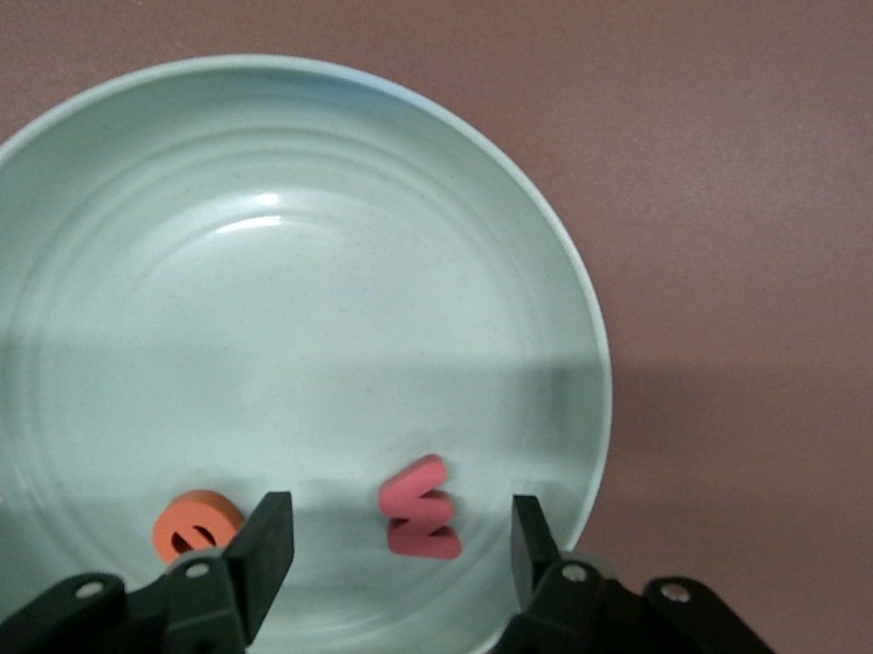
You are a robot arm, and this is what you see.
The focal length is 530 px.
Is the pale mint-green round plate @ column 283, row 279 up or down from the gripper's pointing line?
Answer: up
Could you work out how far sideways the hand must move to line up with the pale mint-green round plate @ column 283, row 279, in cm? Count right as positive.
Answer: -3.9
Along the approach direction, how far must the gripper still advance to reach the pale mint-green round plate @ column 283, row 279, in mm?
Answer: 12
